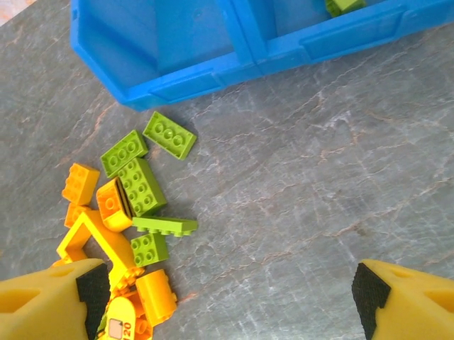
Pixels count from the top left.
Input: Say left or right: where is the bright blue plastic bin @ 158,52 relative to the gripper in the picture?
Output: Left.
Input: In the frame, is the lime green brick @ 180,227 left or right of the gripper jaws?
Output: Left.
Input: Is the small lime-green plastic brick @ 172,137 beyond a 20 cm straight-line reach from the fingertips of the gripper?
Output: Yes.
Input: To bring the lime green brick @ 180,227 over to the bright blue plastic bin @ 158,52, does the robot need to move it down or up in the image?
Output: Up.
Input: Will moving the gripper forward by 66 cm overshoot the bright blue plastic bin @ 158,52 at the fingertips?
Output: Yes.
